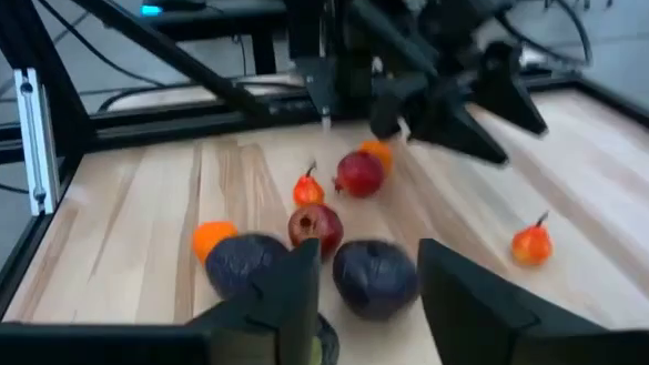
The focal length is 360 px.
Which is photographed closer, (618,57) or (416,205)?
(416,205)

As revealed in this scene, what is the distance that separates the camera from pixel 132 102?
21.25 inches

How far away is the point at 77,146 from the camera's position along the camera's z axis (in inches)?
17.58

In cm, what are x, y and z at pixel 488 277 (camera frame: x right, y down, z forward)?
(3.6, 2.1, 7.6)

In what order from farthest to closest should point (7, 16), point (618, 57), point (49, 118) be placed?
point (618, 57)
point (49, 118)
point (7, 16)

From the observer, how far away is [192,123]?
476mm

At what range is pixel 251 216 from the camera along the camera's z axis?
35.9cm

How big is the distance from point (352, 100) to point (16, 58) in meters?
0.370

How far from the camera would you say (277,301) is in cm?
6.7

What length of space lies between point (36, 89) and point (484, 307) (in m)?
0.474

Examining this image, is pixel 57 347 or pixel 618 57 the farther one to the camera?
pixel 618 57

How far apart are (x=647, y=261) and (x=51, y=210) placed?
564mm

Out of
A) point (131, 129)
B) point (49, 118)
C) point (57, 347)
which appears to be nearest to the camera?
point (57, 347)

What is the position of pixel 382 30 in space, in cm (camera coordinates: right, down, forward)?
(5.1, -13.5, 32.2)

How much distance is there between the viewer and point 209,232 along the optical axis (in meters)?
0.301

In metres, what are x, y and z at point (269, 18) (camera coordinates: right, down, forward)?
(-0.117, -0.348, 0.778)

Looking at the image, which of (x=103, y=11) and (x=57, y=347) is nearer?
(x=57, y=347)

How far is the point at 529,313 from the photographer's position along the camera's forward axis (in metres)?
0.061

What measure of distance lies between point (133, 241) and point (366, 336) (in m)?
0.229

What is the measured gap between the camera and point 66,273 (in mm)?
311

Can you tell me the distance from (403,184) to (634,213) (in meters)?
0.231

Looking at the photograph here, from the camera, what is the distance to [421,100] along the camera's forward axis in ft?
0.900

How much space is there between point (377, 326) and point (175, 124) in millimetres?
362
